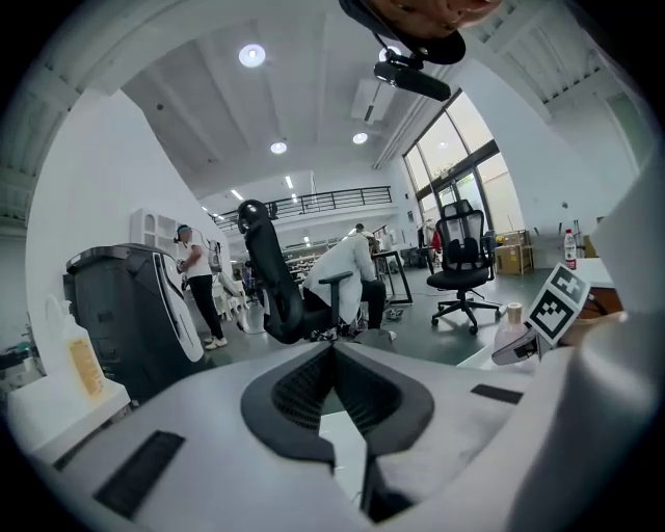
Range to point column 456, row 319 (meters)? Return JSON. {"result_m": 1.231}
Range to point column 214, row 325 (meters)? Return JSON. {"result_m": 1.545}
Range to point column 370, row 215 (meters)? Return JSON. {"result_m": 6.329}
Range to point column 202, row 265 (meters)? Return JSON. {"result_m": 1.517}
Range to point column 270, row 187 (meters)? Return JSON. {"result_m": 5.990}
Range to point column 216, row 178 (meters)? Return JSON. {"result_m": 4.991}
